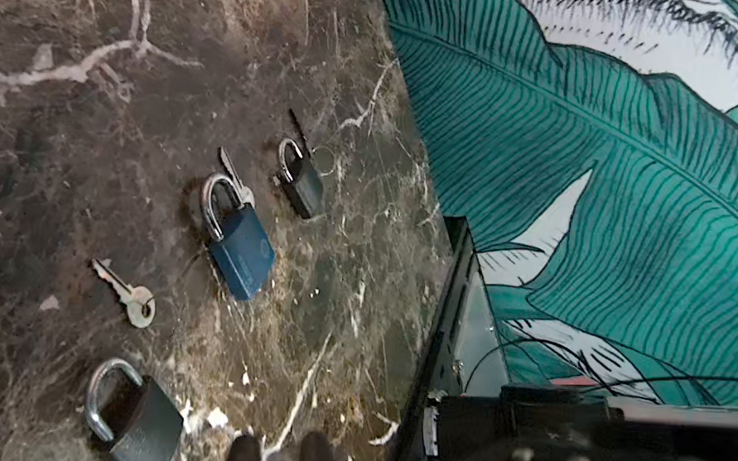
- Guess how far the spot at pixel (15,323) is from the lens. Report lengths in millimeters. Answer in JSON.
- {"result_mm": 185}
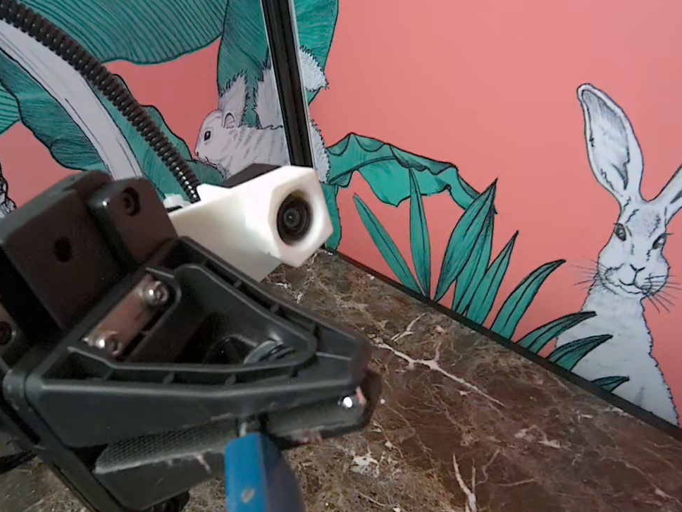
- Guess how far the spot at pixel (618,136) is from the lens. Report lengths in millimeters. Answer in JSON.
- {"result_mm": 475}
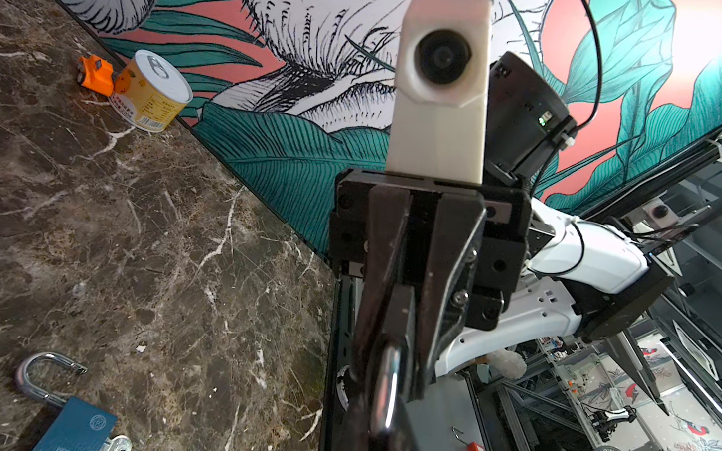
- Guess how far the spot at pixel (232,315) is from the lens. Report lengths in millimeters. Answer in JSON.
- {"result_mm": 411}
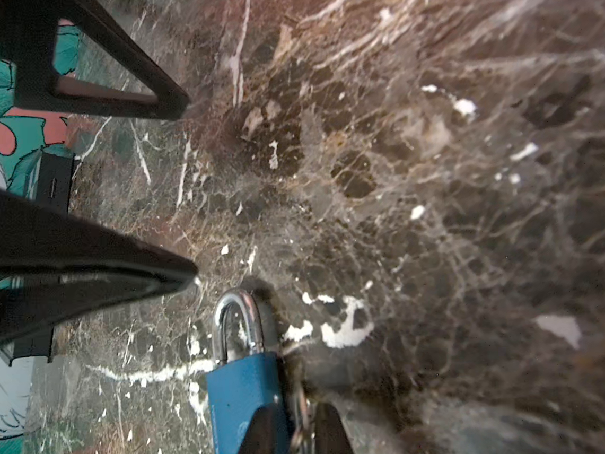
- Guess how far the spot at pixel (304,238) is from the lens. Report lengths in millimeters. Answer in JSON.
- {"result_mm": 134}
